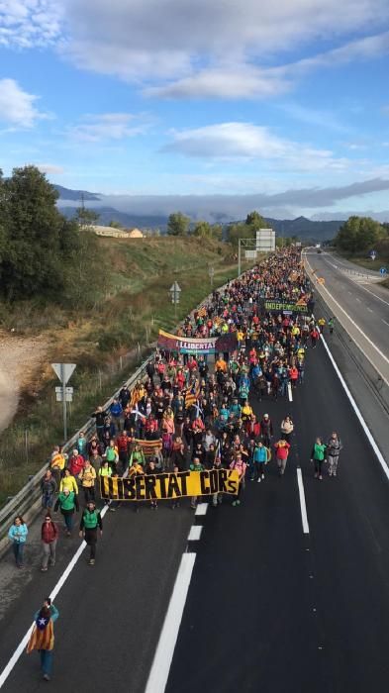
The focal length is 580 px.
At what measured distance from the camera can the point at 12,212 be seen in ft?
148

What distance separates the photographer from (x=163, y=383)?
77.9ft

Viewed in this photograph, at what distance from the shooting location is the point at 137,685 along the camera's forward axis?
8.65 metres

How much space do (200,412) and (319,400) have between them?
645 cm

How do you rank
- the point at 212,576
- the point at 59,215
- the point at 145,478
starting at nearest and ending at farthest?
1. the point at 212,576
2. the point at 145,478
3. the point at 59,215

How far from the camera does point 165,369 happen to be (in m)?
27.2

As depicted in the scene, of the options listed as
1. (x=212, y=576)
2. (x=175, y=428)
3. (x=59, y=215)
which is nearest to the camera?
(x=212, y=576)

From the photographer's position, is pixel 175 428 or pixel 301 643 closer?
pixel 301 643

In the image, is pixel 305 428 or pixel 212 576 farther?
pixel 305 428

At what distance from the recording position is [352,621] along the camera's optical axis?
10.1 metres

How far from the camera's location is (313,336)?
35.6 m

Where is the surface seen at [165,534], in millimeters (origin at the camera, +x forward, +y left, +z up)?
(13398, 662, -4324)

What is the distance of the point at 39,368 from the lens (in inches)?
1391

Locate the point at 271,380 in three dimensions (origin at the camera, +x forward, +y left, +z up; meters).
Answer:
(25.33, -3.36, -1.49)

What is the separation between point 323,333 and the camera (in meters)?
42.1

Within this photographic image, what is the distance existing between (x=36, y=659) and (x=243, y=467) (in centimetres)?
732

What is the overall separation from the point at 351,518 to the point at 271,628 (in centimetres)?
475

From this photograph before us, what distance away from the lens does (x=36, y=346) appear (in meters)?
41.2

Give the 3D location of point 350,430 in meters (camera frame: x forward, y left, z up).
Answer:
(20.62, -5.55, -2.97)

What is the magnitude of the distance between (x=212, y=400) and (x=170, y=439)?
4117mm

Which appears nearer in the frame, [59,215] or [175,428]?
[175,428]

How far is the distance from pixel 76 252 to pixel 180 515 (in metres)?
38.5

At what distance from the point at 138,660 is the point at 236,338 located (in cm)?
1930
